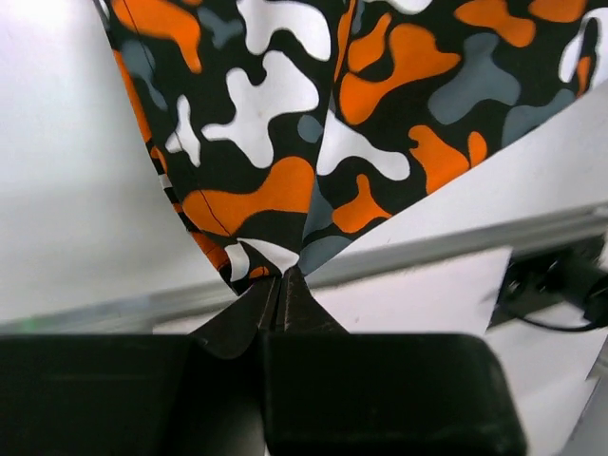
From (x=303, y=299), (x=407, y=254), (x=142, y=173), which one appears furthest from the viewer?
(x=407, y=254)

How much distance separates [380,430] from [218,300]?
0.980ft

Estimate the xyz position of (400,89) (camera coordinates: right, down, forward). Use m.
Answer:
(0.074, -0.109, 0.281)

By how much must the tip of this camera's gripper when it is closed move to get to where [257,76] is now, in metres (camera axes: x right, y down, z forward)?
(-0.021, -0.108, 0.067)

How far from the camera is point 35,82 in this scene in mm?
208

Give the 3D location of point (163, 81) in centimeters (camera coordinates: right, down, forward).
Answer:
(-7.4, -8.1, 19.7)

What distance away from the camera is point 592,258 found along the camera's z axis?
0.542 m

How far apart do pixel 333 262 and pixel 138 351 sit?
1.069ft

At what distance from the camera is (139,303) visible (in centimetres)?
28.6

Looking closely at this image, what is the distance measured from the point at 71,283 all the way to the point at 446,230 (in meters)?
0.352

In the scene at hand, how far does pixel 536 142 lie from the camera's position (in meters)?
0.410

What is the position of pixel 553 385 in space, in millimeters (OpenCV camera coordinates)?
(460, 279, 683)

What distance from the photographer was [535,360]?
0.609m

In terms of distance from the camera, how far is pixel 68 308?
264mm

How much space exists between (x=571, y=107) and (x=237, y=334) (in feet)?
1.583

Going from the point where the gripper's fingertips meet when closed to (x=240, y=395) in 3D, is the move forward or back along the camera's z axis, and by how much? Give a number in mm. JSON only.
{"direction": "back", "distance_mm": 96}

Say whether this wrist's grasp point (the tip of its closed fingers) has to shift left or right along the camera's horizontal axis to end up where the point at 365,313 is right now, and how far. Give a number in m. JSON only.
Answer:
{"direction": "right", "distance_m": 0.071}

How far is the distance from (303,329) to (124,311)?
9.65 inches

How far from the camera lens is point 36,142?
21.8 cm

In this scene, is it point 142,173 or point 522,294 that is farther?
point 522,294

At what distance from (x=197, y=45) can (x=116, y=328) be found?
214mm

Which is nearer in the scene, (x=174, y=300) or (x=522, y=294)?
(x=174, y=300)

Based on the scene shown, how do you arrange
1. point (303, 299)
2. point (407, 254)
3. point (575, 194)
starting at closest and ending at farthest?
point (303, 299)
point (407, 254)
point (575, 194)

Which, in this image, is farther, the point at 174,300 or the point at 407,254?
the point at 407,254

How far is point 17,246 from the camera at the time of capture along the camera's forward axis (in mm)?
235

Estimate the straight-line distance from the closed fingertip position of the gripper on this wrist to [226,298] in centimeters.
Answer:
18.5

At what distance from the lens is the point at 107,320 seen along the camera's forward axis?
0.280 metres
